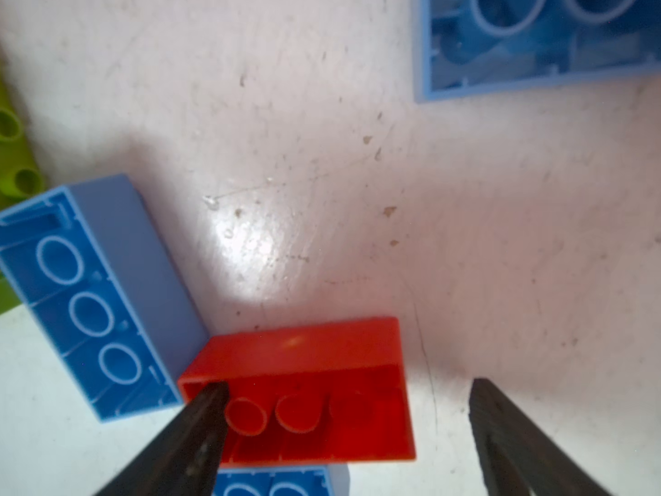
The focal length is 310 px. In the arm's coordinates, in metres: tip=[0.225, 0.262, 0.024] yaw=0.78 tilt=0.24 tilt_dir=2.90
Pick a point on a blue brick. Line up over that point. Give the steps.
Blue brick: at (75, 248)
Going straight down, the gripper lands at: (342, 396)
Error right in the image ≈ -0.069 m
Error up in the image ≈ 0.046 m
Image right, in the arm's axes = (cos(yaw), sin(yaw)) = (cos(0.78), sin(0.78)) = (0.711, 0.703)
Image up, in the arm's axes = (-sin(yaw), cos(yaw)) = (-0.703, 0.711)
Move = error right × image right + error up × image up = -0.069 × (0.711, 0.703) + 0.046 × (-0.703, 0.711) = (-0.081, -0.016) m
Goal = tip + move = (0.225, 0.262) + (-0.081, -0.016) = (0.144, 0.246) m
Length of the move = √((-0.081)² + (-0.016)²) = 0.083 m
Lined up before moving (within 0.02 m)? 0.083 ≥ 0.02, so no
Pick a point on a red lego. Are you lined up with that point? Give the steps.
Red lego: at (318, 403)
Going straight down, the gripper lands at: (342, 396)
Error right in the image ≈ -0.005 m
Error up in the image ≈ 0.006 m, after correcting for the viewing angle (in raw pixels, the point is below the landing spot)
Image right, in the arm's axes = (cos(yaw), sin(yaw)) = (cos(0.78), sin(0.78)) = (0.711, 0.703)
Image up, in the arm's axes = (-sin(yaw), cos(yaw)) = (-0.703, 0.711)
Move = error right × image right + error up × image up = -0.005 × (0.711, 0.703) + 0.006 × (-0.703, 0.711) = (-0.008, 0.001) m
Goal = tip + move = (0.225, 0.262) + (-0.008, 0.001) = (0.217, 0.263) m
Length of the move = √((-0.008)² + 0.001²) = 0.008 m
Lined up (within 0.02 m)? 0.008 < 0.02, so yes
